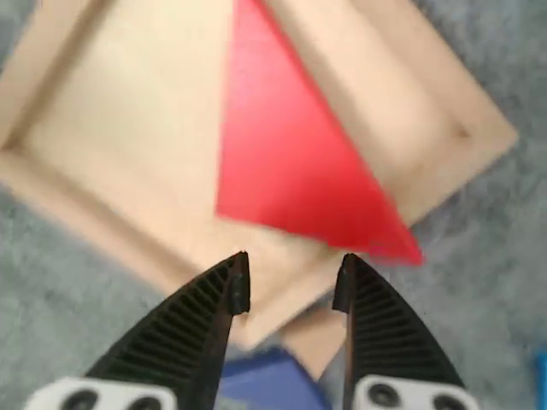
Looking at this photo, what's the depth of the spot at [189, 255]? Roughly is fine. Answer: 6 in.
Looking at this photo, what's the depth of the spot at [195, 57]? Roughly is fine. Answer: 4 in.
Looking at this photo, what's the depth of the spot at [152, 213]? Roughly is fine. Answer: 5 in.
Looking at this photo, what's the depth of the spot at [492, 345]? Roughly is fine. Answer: 6 in.
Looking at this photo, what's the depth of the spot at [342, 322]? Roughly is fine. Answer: 6 in.
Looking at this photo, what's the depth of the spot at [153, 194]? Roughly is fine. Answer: 5 in.
